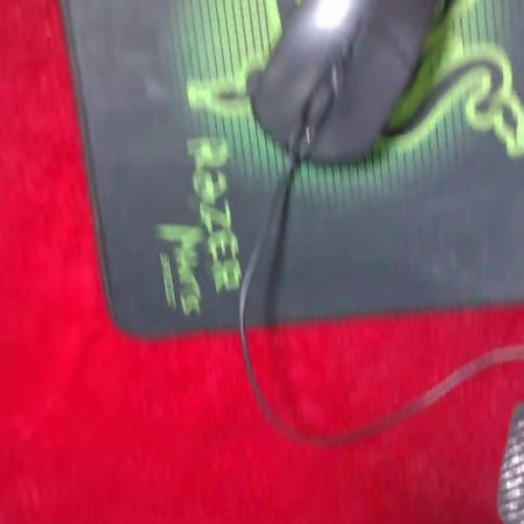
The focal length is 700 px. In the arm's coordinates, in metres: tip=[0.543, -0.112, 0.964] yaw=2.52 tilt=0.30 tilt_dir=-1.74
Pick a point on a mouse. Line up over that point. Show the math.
Mouse: pixel (335, 78)
Where the gripper would land: (271, 288)
Offset right in the picture: about 0.026 m
Offset up in the picture: about 0.094 m
Picture right, in the arm's axes = (cos(yaw), sin(yaw)) = (cos(2.52), sin(2.52)) = (-0.813, 0.582)
Picture up, in the arm's axes = (-sin(yaw), cos(yaw)) = (-0.582, -0.813)
Move = offset right * picture right + offset up * picture up = 0.026 * (-0.813, 0.582) + 0.094 * (-0.582, -0.813) = (-0.076, -0.061) m
New position = tip + move = (0.543, -0.112) + (-0.076, -0.061) = (0.467, -0.173) m
Length of the move = sqrt((-0.076)^2 + (-0.061)^2) = 0.097 m
Lined up before the move (within 0.02 m)? 0.097 >= 0.02, so no
